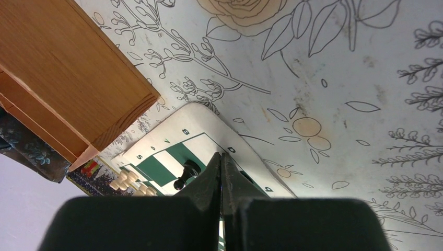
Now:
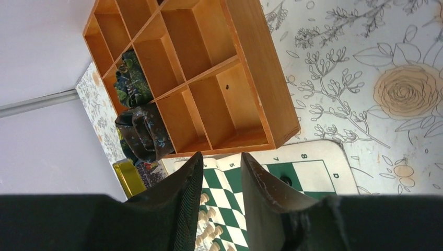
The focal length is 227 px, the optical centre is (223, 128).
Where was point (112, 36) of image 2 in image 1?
out of view
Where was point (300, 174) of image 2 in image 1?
[198, 155]
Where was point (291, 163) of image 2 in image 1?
[182, 144]
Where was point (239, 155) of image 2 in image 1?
[138, 143]
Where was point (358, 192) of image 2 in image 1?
[266, 167]
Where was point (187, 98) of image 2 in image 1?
hidden
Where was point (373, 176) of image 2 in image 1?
[273, 143]
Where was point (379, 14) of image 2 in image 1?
out of view
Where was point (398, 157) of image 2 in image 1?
[290, 106]
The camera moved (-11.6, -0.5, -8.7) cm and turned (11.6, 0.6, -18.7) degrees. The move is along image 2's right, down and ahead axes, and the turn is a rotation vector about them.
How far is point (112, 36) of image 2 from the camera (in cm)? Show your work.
In image 1: out of view, so can't triangulate
Depth by eye ≈ 37.0 cm
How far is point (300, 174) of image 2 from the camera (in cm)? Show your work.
In image 1: (198, 155)
Lens distortion: small
With the camera's turn undone = (198, 155) rotated by (-11.6, -0.6, 18.7) degrees = (179, 192)
Disparity in x = 179 - 300 = -121 px
Pixels from centre = 179 - 223 = -44 px
Depth = (focal length * move right - pixels from centre * move ahead) / disparity = (227 * (-11.6) - (-44) * (-8.7)) / (-121) = (-2633.2 - 382.8) / (-121) = -3016 / (-121) = 24.9 cm
